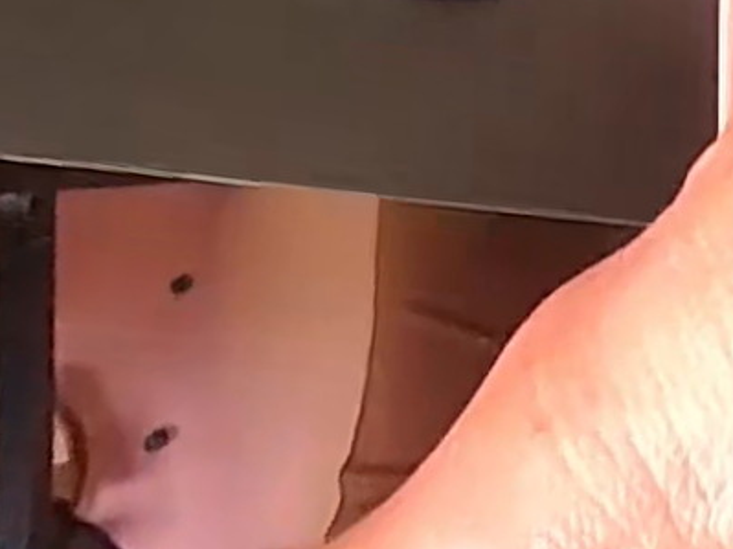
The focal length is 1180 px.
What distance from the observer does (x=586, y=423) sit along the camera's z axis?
0.522 feet

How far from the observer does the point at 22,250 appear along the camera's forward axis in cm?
70.5

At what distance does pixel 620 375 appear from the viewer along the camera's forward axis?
6.19 inches

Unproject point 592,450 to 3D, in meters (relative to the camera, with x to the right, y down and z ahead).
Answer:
(0.030, 0.023, 0.157)

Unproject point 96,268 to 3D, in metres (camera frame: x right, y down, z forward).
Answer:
(-0.200, -0.008, 0.982)

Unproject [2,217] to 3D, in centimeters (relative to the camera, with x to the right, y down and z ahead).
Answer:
(-19.5, -3.5, 71.2)

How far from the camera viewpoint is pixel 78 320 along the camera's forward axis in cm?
98.7

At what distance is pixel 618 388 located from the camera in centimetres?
15.7

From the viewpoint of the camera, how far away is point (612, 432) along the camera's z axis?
156 mm

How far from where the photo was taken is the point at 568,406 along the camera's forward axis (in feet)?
0.535

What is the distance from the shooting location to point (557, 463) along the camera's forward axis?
6.35 inches

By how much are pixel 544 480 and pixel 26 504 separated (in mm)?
619

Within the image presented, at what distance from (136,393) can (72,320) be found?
0.103m

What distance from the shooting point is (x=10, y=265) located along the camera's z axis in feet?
2.310
